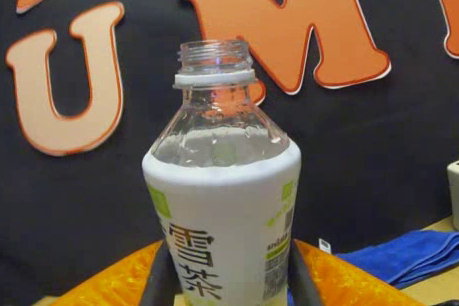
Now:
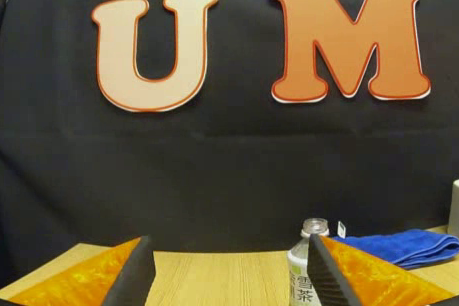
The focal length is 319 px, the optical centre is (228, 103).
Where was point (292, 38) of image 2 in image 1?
[212, 39]
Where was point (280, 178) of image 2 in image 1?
hidden
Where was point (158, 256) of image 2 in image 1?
hidden
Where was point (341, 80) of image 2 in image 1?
[279, 75]
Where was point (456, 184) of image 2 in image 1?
[450, 169]
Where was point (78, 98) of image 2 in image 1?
[8, 148]
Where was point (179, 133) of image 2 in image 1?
[111, 169]
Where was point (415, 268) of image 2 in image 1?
[421, 280]
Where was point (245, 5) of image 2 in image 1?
[155, 14]
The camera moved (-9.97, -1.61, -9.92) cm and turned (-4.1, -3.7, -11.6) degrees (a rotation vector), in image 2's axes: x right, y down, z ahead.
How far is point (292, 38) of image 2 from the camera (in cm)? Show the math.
Same point in image 1: (212, 39)
Lens distortion: too large to triangulate
Estimated depth: about 66.6 cm
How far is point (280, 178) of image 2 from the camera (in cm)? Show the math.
Same point in image 1: hidden, so can't triangulate
Estimated depth: about 66.0 cm
